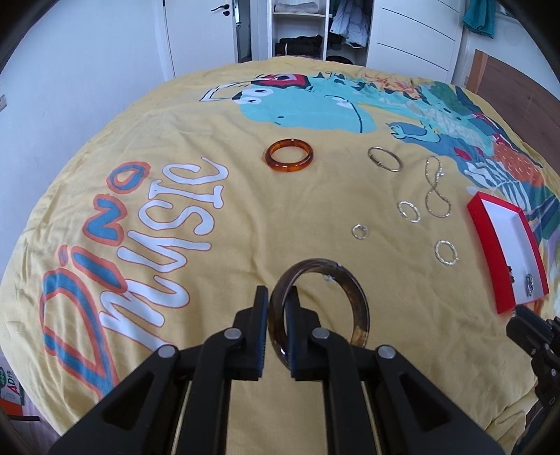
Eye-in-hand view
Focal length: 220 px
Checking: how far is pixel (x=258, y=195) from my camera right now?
About 10.8 inches
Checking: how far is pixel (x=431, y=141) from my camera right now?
About 15.3 inches
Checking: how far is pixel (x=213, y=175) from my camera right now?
About 11.7 inches
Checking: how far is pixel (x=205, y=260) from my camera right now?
About 8.6 inches
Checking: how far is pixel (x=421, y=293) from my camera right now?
About 7.7 inches
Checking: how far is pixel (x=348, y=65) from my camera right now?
About 32.4 inches
